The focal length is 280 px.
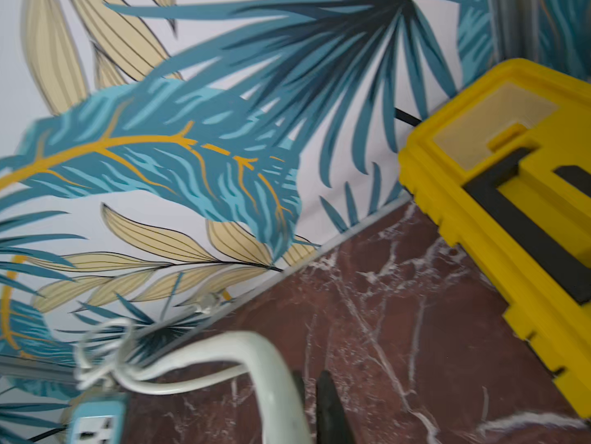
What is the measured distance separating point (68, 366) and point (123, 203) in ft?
2.040

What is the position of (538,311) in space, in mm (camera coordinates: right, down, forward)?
(188, 64, 204)

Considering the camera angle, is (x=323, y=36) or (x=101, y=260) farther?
(x=101, y=260)

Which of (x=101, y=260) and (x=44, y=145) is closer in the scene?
(x=44, y=145)

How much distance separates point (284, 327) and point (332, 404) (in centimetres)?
49.8

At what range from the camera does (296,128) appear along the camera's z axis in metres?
0.432

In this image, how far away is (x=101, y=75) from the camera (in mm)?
353

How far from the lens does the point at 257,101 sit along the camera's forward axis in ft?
1.306

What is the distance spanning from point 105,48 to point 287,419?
418mm

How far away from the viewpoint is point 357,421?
38.9cm

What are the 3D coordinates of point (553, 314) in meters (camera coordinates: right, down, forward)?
(0.191, 0.064, 0.195)

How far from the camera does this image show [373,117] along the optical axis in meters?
0.434

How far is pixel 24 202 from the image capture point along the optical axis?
1.479 feet

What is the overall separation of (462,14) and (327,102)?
20.0cm

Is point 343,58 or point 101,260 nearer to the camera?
point 343,58

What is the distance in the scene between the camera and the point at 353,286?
1.628 feet

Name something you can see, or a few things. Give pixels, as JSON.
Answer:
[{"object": "white cord", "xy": [283, 402]}]

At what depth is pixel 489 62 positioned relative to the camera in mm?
398
